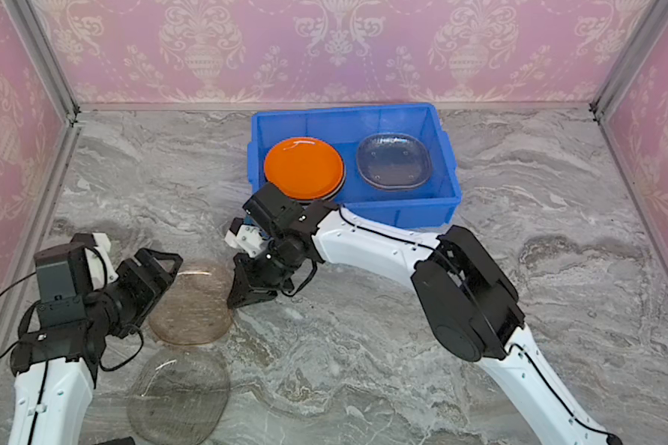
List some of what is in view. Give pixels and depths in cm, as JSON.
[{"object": "clear grey glass plate", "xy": [179, 401], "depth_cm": 84.6}]
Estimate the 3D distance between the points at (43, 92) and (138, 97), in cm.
19.4
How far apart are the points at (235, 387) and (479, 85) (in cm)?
80.5
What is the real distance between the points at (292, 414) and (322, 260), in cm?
25.6
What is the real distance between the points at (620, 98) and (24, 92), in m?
1.256
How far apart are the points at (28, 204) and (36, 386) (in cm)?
67.4
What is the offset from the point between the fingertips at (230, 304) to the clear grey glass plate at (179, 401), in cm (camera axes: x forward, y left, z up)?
-9.0, 6.5, -12.4
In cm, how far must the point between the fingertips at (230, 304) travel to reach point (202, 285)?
6.9
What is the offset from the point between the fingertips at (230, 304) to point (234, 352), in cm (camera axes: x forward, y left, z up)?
-4.4, -1.2, -6.5
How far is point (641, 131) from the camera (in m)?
1.152
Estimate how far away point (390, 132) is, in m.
1.153
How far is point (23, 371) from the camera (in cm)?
55.0
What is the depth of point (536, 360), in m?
0.636
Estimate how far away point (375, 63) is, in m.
1.177
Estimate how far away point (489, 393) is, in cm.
85.0
